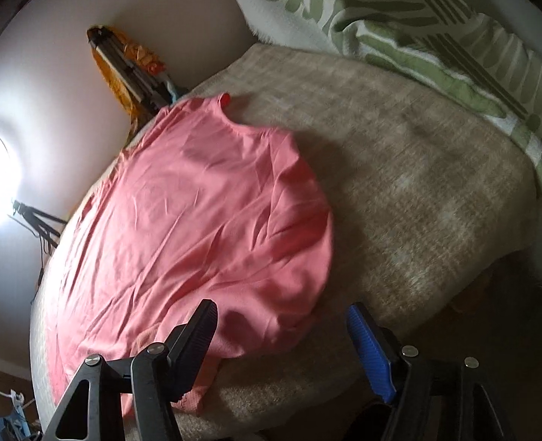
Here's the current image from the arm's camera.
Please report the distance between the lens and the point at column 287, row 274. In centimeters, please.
About 13.9 cm
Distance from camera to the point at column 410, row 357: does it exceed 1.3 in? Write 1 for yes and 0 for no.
1
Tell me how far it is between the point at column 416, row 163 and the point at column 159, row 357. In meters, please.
About 0.200 m
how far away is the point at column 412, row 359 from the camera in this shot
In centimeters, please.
About 5.9 cm
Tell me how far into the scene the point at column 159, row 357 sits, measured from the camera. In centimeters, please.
About 6.3 cm
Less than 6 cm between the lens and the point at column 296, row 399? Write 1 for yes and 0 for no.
0
